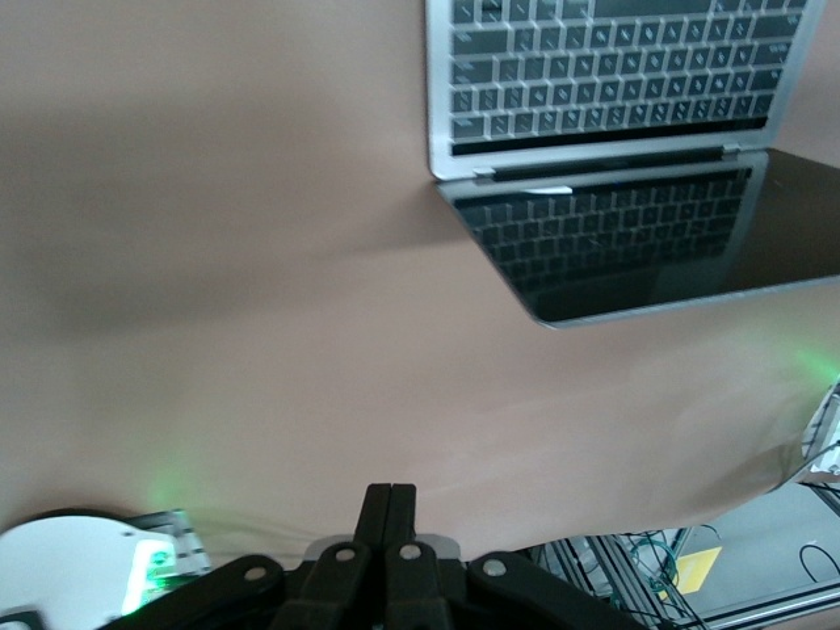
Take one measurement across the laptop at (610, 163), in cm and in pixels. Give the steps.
Physical span ≈ 27.7 cm
Edges: (429, 163), (767, 163)
Span in pixels = 767 − 429 = 338 px
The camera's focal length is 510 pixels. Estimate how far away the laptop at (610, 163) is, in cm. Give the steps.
Distance from the camera = focal length × physical span / span in pixels = 510 × 27.7 / 338 = 41.8 cm
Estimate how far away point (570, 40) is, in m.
0.35
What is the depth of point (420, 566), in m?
0.11
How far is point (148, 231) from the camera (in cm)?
36.6
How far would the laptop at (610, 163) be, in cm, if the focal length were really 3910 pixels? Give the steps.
Distance from the camera = focal length × physical span / span in pixels = 3910 × 27.7 / 338 = 320.4 cm
